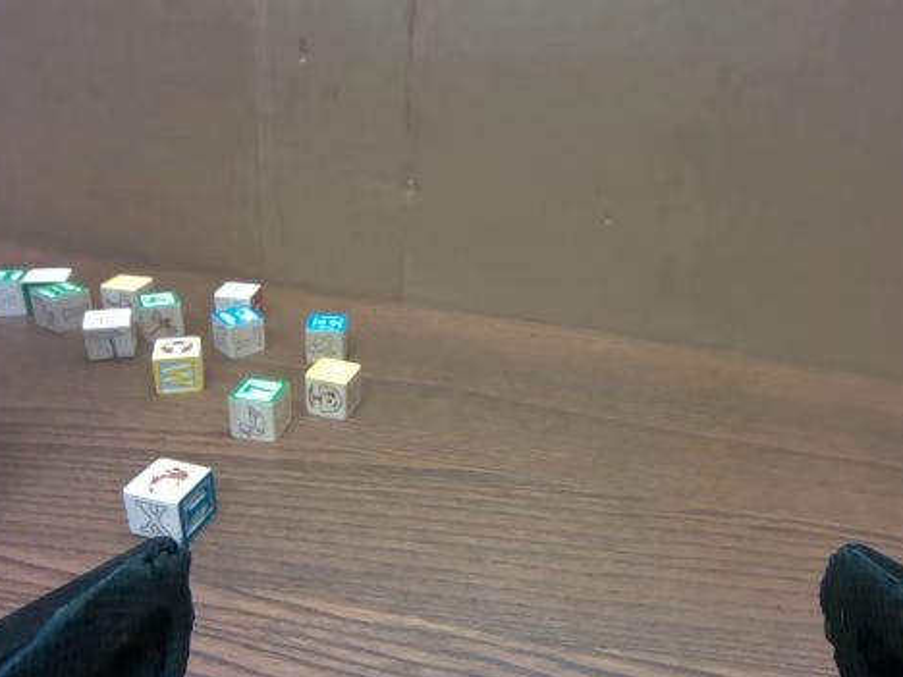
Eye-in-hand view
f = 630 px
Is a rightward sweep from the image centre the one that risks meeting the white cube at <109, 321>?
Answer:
No.
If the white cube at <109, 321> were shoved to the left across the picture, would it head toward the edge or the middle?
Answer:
The edge.
